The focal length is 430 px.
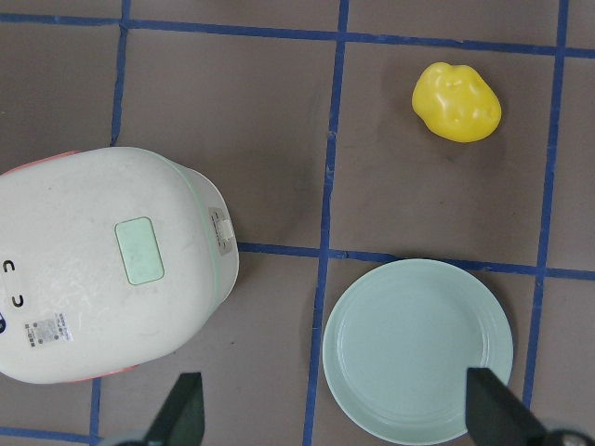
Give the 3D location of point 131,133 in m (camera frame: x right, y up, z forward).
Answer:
(-0.196, 0.099, 0.492)

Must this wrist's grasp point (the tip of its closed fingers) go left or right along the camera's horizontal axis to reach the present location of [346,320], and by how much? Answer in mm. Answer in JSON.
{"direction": "right", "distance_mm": 37}

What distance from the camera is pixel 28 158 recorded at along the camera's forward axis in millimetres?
496

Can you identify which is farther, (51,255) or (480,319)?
(480,319)

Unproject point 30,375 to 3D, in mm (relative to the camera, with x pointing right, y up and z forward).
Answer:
(-201, -115, 315)

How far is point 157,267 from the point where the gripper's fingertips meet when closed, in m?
0.19

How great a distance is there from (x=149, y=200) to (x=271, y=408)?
0.31m

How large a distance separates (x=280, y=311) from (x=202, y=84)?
0.899 feet

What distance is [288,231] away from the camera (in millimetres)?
488

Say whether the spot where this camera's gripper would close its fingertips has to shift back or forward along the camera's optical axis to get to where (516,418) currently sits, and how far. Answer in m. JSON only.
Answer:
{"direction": "back", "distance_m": 0.045}

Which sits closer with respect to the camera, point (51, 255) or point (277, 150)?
point (51, 255)

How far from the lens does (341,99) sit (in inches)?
18.97

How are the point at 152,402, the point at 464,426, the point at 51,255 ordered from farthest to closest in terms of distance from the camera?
the point at 152,402 → the point at 464,426 → the point at 51,255

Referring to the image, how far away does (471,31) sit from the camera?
47.5cm

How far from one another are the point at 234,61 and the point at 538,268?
0.41 metres

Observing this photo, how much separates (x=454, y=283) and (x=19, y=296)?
0.40 metres

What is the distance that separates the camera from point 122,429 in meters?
0.50

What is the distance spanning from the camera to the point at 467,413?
0.485 feet

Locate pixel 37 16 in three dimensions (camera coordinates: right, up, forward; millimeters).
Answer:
(-307, 236, 492)

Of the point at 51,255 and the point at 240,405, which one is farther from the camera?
the point at 240,405

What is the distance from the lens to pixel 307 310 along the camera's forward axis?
0.49m

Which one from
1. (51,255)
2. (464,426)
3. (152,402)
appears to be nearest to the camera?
(51,255)

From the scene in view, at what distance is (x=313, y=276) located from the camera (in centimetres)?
48.9

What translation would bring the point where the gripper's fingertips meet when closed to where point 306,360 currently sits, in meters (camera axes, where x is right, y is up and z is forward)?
(-0.007, -0.100, 0.332)

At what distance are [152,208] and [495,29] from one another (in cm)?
41.5

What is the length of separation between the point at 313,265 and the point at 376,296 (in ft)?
0.25

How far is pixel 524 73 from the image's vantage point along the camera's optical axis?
1.554ft
